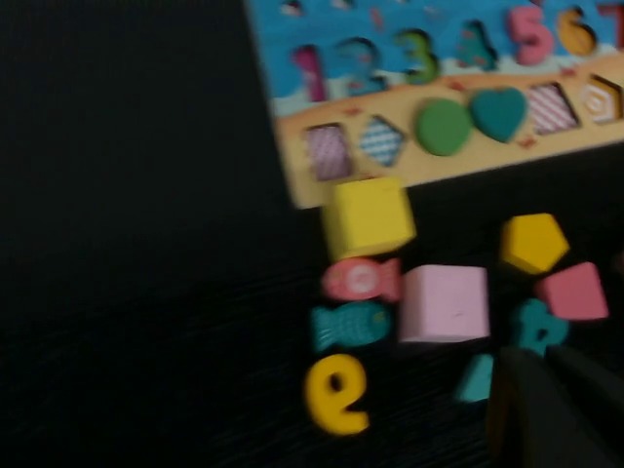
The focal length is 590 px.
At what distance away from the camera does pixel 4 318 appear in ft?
0.99

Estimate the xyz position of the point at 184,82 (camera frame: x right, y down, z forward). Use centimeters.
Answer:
(-7.9, -9.6, 36.3)

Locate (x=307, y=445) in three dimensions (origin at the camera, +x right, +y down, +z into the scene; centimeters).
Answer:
(-0.3, 10.7, 31.0)

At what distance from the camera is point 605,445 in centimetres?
8.1

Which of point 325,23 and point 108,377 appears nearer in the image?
point 108,377

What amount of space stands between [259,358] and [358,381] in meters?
0.05

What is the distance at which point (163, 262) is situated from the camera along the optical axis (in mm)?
326

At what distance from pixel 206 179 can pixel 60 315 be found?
0.351 feet

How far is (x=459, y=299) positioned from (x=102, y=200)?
20.2cm

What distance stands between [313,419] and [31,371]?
14.4 cm

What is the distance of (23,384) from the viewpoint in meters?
0.29

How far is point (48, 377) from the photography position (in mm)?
297

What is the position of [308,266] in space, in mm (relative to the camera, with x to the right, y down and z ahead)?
(-3, 16, 340)

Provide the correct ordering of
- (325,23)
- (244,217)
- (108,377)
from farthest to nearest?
(325,23), (244,217), (108,377)

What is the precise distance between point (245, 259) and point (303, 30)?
0.508 ft

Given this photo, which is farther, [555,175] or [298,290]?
[555,175]

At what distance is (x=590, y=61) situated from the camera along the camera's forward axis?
0.40 meters

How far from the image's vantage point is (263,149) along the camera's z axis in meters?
0.36

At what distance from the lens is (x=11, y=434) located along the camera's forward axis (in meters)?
0.29

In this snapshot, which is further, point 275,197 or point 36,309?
point 275,197

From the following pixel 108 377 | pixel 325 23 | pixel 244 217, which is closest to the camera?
pixel 108 377

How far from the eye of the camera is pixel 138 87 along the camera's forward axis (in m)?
0.36

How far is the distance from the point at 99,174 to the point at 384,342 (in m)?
0.19
